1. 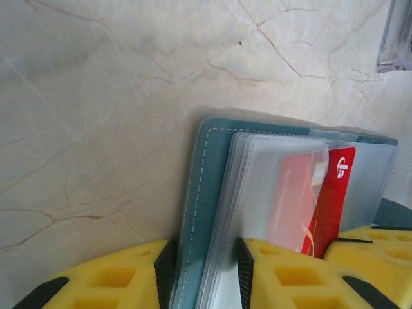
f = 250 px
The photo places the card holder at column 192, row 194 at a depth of 8.5 centimeters.
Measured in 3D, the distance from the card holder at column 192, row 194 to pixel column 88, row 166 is 3.4 centimeters.
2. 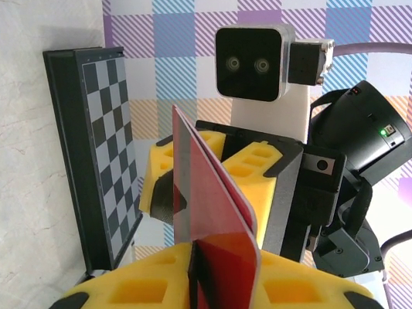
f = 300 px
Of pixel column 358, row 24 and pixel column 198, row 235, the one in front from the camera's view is pixel column 198, row 235.
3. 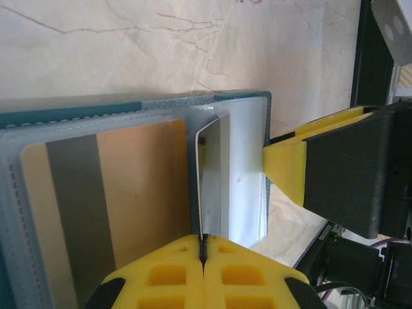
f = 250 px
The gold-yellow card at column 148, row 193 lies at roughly 9.3 centimeters from the camera.
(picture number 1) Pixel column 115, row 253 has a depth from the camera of 7.5 centimeters.
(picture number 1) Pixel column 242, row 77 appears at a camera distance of 8.4 centimeters.
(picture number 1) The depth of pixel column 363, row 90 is 13.0 centimeters.
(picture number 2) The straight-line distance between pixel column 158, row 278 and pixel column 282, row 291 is 2.8 centimeters.
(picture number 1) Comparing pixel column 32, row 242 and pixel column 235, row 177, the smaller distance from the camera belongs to pixel column 32, row 242.
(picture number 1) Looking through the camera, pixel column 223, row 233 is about 9.3 centimeters away.
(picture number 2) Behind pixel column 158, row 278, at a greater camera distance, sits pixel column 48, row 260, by 33.3 centimeters.
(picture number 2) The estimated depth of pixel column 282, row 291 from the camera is 6.9 centimeters.
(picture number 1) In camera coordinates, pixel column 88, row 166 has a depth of 6.6 centimeters.
